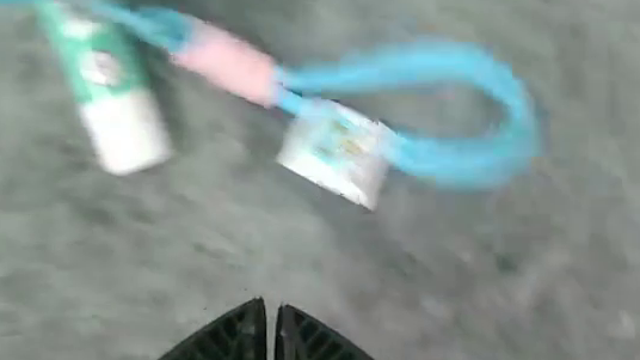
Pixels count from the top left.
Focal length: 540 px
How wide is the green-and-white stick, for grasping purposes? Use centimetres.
2.2 centimeters.

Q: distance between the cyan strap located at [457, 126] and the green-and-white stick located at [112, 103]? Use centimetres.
11.4 centimeters.

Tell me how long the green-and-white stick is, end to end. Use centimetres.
5.3 centimeters.

